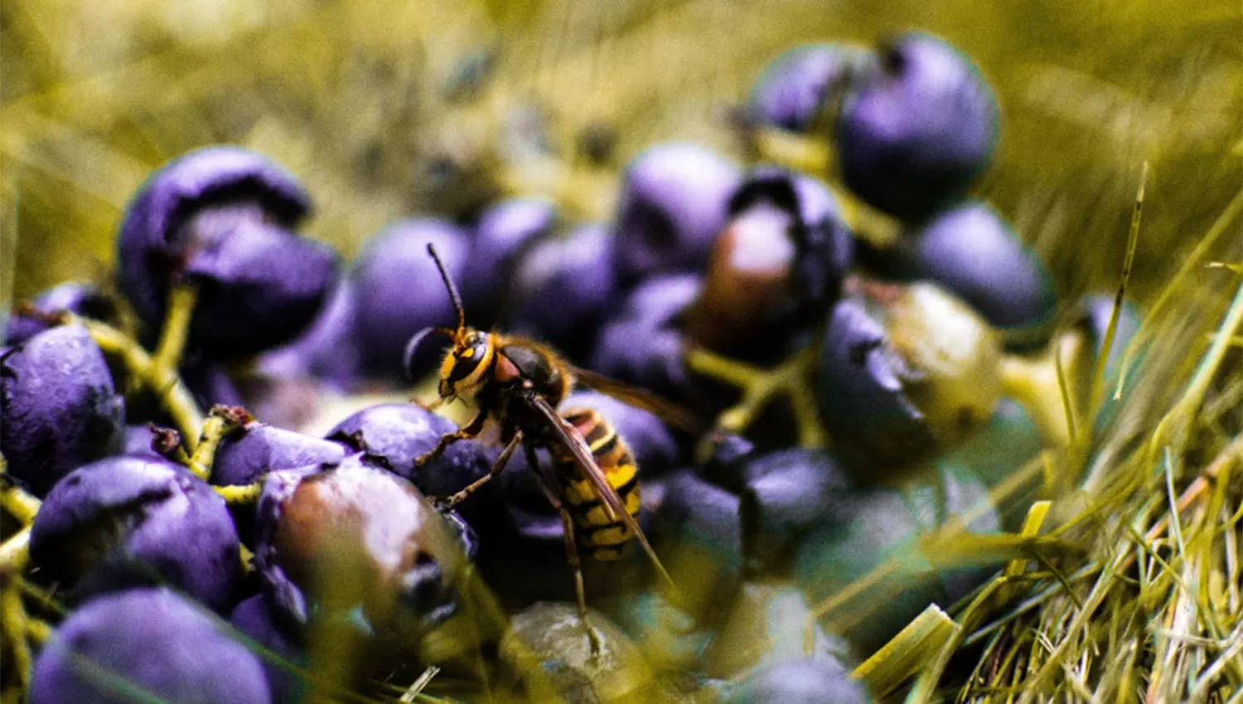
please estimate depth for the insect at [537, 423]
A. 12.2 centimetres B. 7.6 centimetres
A
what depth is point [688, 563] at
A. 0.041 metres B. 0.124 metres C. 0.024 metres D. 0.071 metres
B
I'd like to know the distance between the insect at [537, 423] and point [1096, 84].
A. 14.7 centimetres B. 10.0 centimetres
B
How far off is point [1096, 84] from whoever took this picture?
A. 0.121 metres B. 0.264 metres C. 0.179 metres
C
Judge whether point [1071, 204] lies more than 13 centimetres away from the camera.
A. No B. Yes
B
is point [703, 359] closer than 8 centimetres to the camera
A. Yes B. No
B
